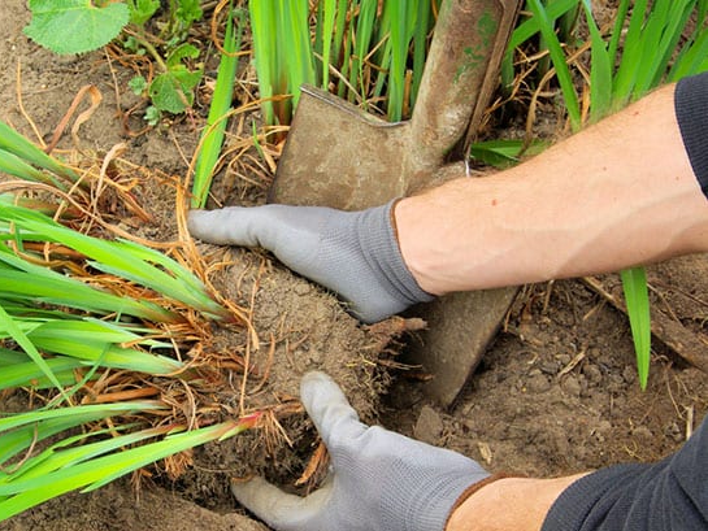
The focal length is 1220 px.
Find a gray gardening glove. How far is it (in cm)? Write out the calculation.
Pixel: (366, 486)
Opposite edges: (234, 483), (455, 501)
Span in pixels = sqrt((455 - 234)**2 + (501 - 483)**2) = 222 px
Actual span ~ 17.0 cm
Distance = focal length * actual span / span in pixels = 1220 * 17.0 / 222 = 93.4 cm
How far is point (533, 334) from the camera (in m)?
1.051
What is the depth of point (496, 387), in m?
1.046
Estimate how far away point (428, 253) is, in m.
0.959
